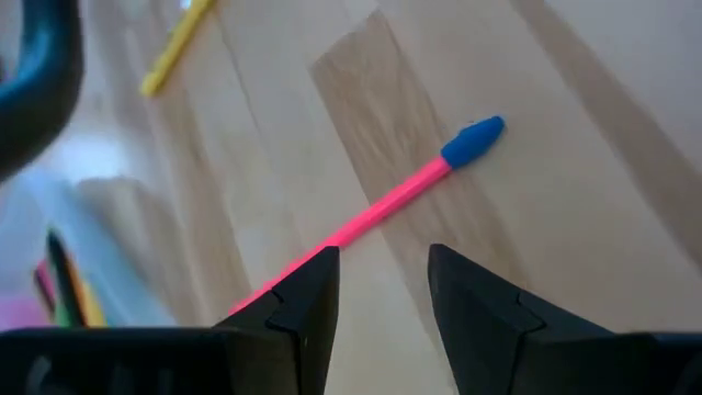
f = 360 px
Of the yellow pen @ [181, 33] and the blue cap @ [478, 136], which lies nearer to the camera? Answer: The blue cap
